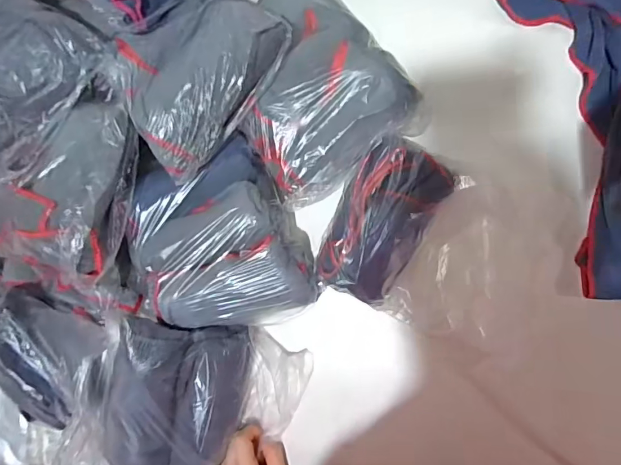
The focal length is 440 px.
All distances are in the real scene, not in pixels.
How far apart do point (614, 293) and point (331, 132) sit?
34.3 centimetres

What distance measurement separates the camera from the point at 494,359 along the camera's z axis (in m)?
0.488

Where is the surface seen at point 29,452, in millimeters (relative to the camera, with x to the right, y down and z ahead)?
(-355, 279, 563)

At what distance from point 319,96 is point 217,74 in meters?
0.103

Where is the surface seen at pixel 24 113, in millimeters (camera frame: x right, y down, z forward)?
(-266, -111, 413)

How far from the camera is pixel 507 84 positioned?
47.5cm

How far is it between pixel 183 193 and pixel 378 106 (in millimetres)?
229

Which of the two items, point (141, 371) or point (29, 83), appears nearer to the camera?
point (29, 83)

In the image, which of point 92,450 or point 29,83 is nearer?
point 29,83

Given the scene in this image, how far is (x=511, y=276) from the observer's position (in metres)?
0.482

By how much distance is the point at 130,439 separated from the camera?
1.596 feet

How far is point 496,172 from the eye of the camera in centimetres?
48.2

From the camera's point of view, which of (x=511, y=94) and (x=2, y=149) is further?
(x=511, y=94)

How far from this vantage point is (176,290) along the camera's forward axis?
47.5 cm

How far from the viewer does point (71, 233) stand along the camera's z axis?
409 mm

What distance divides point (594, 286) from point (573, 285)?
0.069 ft

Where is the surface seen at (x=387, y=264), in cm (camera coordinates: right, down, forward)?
(8.2, 3.4, 46.5)

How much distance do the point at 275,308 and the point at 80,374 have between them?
0.202 m

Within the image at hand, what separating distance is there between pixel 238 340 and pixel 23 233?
0.789ft

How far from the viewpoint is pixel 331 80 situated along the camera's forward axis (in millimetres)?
446

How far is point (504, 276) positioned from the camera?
48.4 centimetres
